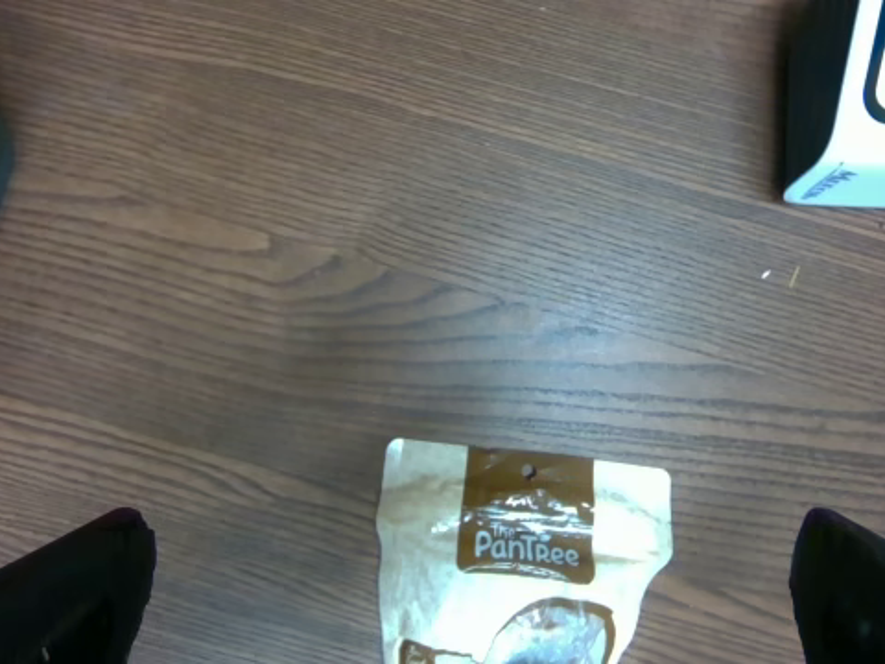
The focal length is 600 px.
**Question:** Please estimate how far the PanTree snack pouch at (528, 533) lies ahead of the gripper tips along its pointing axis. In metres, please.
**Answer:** About 0.164 metres.

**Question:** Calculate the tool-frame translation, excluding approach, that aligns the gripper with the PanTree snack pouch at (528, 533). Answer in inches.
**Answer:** You'd move 1.3 inches right and 6.2 inches down.

